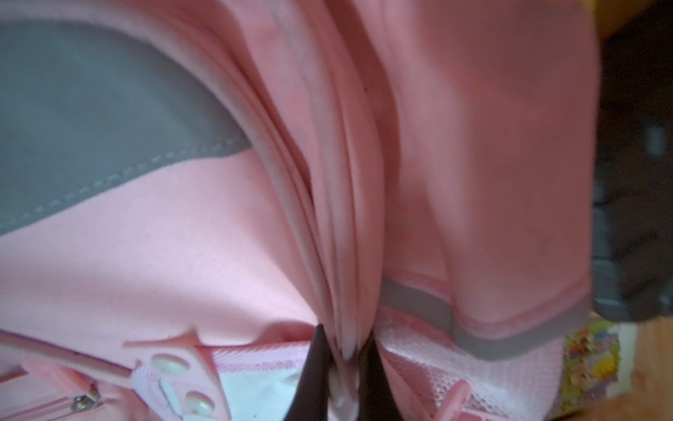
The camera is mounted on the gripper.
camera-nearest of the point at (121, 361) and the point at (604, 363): point at (121, 361)
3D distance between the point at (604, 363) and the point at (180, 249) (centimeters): 42.4
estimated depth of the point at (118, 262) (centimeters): 8.5
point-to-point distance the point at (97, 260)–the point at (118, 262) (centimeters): 0.7
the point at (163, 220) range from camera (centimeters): 7.8
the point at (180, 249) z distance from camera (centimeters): 8.3
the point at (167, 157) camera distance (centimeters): 6.7
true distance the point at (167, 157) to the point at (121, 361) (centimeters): 11.5
